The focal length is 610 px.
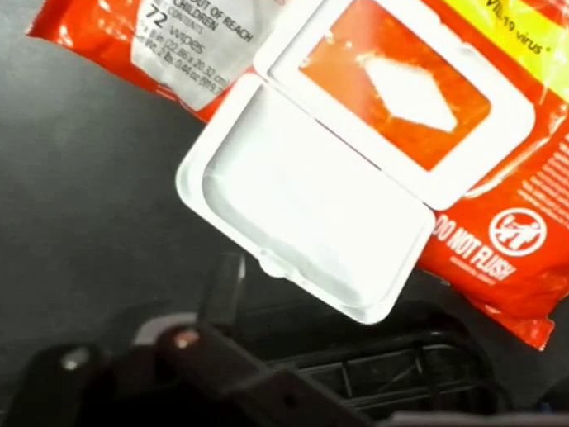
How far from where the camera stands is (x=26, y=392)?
0.100 metres

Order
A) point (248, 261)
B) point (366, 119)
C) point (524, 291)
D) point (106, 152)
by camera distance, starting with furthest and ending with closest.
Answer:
point (248, 261), point (106, 152), point (524, 291), point (366, 119)

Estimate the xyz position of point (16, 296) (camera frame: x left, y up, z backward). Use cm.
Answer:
(15.4, -4.7, -35.2)

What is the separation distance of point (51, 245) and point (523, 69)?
0.256 m

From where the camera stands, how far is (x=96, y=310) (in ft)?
1.161

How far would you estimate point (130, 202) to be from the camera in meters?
0.324

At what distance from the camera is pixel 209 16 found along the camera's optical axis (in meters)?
0.242

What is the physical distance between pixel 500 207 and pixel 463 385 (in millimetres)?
93

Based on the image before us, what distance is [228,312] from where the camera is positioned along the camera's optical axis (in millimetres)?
128

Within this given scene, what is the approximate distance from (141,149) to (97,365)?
0.217 meters

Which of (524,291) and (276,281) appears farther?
(276,281)

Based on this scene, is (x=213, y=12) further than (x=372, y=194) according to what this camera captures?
No

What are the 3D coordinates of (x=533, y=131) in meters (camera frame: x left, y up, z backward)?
(-0.104, 0.034, -0.252)

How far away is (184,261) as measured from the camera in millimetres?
338

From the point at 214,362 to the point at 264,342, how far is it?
25.3 centimetres

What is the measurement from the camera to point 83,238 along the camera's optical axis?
1.096ft

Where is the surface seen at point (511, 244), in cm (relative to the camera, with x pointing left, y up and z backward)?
(-10.4, -1.4, -27.4)

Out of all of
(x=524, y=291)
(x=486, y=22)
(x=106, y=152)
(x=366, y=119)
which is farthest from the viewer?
(x=106, y=152)

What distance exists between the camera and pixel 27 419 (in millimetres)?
94

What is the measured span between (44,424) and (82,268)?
0.260m

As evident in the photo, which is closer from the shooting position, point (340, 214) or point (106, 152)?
point (340, 214)

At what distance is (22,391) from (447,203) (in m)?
0.210

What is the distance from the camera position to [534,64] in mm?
246
